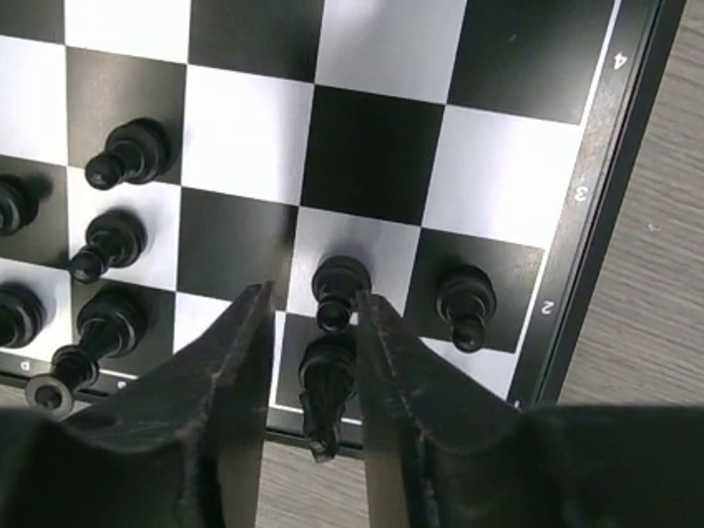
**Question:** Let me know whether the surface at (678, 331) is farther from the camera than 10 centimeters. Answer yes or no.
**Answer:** yes

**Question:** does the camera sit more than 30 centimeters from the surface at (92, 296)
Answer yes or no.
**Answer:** no

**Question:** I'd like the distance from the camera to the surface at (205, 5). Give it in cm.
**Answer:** 14.7

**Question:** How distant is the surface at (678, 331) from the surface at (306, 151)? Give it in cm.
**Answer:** 11.7

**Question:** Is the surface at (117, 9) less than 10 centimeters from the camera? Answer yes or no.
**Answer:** no

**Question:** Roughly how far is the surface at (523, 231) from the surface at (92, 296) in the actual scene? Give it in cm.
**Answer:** 12.0

